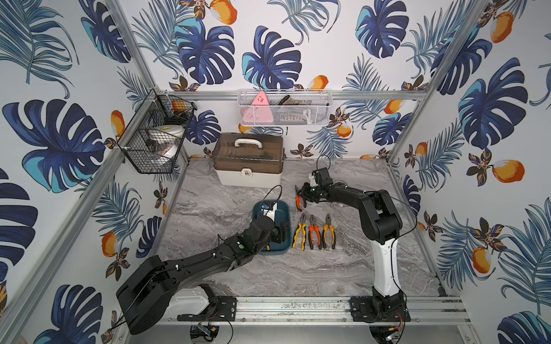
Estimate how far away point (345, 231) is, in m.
0.957
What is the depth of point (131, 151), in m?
0.759
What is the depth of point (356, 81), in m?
0.920
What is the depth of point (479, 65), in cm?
72.1
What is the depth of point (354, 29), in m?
0.775
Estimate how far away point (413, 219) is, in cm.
104.6
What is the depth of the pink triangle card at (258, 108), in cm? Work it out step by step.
Edges: (258, 93), (258, 123)
Actual size ≈ 12.1 cm
Size in the image = 123 - 93 = 30 px
Focal length ≈ 210 px
Distance from the camera = focal length · actual size / size in the image = 210 · 12.1 / 30 = 84.7 cm
